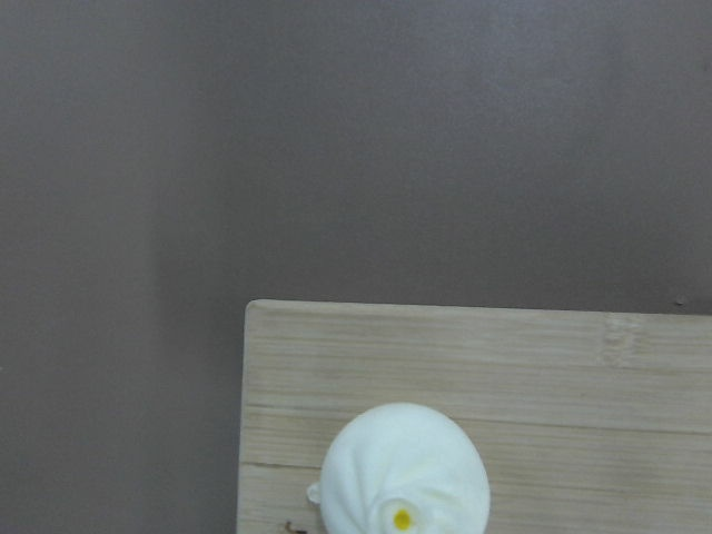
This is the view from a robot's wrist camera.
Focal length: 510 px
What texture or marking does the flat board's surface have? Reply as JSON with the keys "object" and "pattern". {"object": "board", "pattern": "wood grain lines"}
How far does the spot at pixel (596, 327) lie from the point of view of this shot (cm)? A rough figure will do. 19 cm
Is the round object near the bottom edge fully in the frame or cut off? Cut off at the bottom
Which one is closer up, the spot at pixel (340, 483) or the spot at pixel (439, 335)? The spot at pixel (340, 483)
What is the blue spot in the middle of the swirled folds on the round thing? The spot in the middle of the folds is yellow, not blue, and it's unclear what it is.
